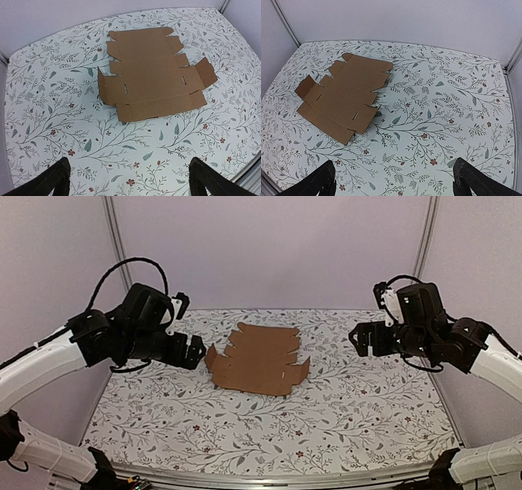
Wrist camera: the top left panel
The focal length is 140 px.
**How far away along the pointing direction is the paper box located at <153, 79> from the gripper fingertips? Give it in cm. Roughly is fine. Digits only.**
31

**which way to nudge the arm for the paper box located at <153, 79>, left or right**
right

